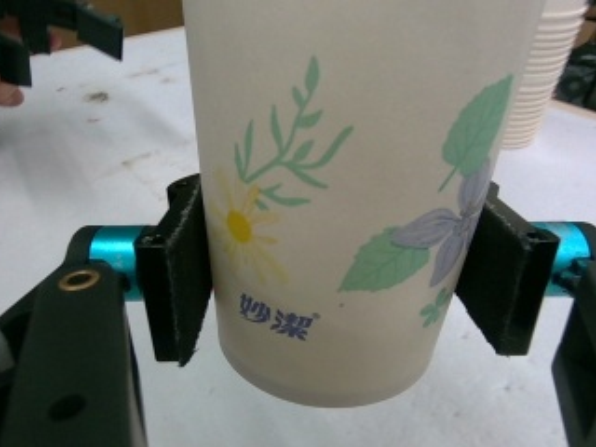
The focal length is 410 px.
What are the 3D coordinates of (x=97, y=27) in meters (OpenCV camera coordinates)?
(-0.137, -0.135, 0.274)

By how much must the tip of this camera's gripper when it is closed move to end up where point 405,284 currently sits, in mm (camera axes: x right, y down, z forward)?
(12, 5, -37)

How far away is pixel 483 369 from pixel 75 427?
178 millimetres

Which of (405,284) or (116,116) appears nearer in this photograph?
(405,284)

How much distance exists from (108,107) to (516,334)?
408mm

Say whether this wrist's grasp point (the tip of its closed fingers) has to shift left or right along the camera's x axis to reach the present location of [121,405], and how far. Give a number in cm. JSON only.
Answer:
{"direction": "left", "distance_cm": 2.9}

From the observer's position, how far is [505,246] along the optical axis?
0.262 feet

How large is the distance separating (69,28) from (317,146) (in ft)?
0.982

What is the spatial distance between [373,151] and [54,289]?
0.056 m

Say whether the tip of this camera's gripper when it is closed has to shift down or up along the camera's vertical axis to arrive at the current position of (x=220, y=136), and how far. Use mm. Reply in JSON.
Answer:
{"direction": "up", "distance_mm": 21}

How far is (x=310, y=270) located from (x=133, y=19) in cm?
199.2

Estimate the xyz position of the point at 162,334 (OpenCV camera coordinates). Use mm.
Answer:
(-27, 22, 80)

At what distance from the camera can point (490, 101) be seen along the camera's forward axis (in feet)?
0.206

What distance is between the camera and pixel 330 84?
5.7 cm

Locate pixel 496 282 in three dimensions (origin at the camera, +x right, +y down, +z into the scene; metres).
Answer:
(0.041, 0.012, 0.083)

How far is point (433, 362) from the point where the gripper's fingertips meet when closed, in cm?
10.5

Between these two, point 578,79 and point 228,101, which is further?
point 578,79

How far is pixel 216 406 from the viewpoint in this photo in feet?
0.549

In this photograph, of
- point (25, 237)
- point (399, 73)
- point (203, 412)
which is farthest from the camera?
point (25, 237)

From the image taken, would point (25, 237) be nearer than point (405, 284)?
No

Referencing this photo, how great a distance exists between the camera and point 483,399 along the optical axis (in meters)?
0.170

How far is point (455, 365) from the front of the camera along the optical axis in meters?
0.182

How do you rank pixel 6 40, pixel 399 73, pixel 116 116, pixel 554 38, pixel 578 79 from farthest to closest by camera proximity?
1. pixel 578 79
2. pixel 116 116
3. pixel 554 38
4. pixel 6 40
5. pixel 399 73

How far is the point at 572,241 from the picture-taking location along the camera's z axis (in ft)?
0.257

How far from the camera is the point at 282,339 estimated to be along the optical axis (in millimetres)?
82

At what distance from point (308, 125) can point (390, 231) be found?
2.3 centimetres

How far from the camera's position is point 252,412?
166 millimetres
